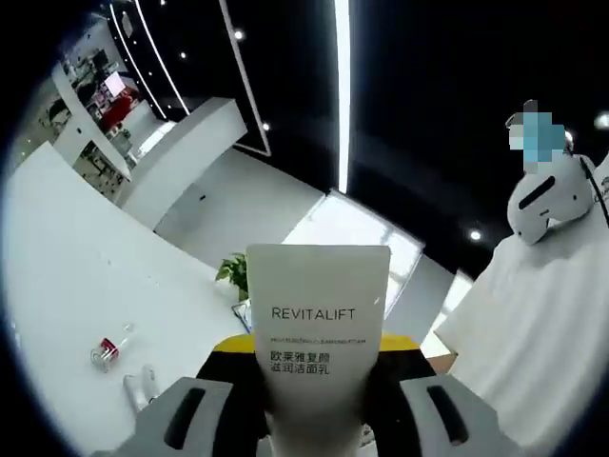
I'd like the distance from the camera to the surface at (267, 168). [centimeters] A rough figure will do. Estimated at 343 centimeters.
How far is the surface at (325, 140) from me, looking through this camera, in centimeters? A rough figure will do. The depth is 257 centimeters.
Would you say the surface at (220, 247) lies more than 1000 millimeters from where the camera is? Yes.
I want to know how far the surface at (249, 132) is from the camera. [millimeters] 3141 millimeters, roughly.
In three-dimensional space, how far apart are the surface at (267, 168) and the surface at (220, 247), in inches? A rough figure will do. I'd say 64 inches.
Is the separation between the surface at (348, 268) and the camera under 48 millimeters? No.
